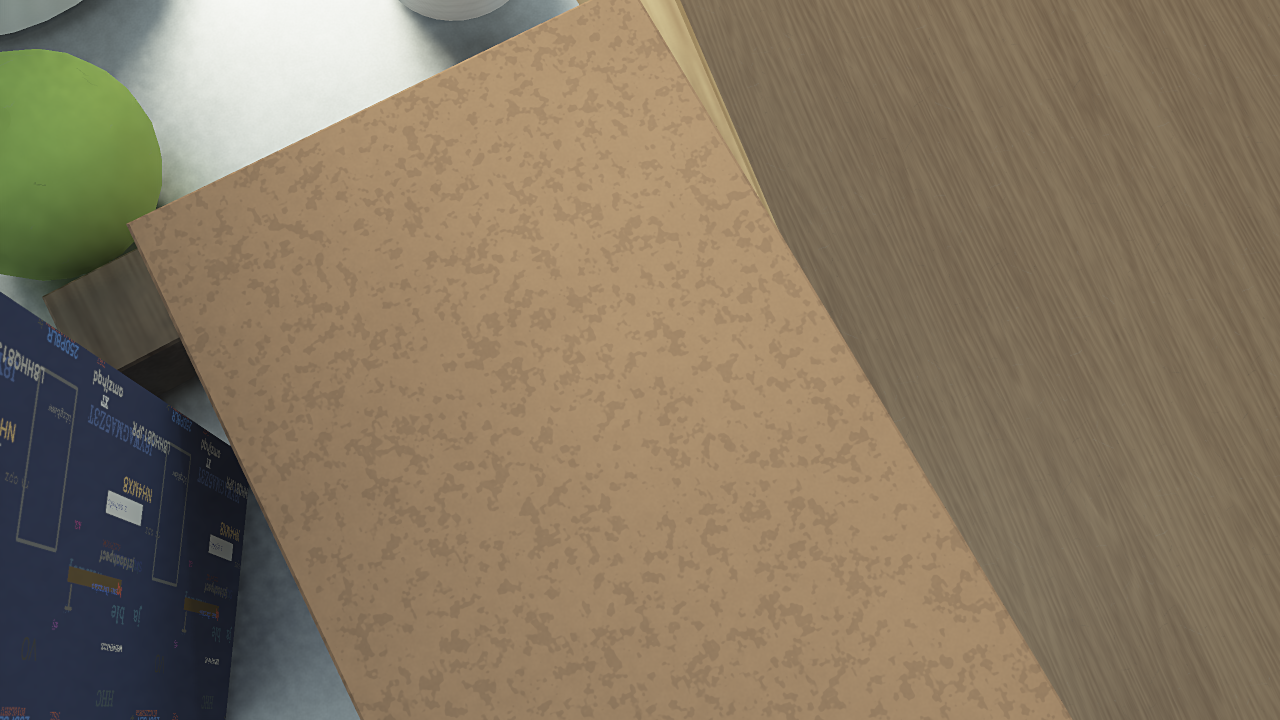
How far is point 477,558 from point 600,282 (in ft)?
0.232

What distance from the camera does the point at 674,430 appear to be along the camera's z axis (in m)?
0.314

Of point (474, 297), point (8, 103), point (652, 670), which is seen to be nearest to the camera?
point (652, 670)

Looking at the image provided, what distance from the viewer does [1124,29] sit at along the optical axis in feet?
4.573

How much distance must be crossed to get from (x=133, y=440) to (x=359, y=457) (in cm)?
4.9

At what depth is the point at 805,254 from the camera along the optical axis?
4.367ft

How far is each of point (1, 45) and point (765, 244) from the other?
25.7 cm

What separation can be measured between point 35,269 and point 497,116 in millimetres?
138

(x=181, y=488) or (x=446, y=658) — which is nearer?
(x=446, y=658)

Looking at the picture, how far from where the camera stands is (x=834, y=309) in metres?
1.317

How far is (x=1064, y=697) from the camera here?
48.20 inches

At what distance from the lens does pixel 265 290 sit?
322 millimetres

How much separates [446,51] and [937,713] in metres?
0.247

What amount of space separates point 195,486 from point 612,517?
0.359 ft

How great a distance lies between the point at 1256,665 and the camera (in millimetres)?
1232

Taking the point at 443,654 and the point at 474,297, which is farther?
the point at 474,297

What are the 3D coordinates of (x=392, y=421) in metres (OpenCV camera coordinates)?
(-0.057, 0.014, 0.314)

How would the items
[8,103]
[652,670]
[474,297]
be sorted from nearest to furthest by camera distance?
[652,670] < [474,297] < [8,103]

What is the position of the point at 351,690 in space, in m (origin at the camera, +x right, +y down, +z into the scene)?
(-0.063, 0.073, 0.299)

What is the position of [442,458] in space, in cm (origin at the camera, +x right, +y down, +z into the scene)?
(-4.5, 2.3, 31.2)

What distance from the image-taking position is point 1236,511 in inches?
49.90

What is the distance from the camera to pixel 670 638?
0.302 m
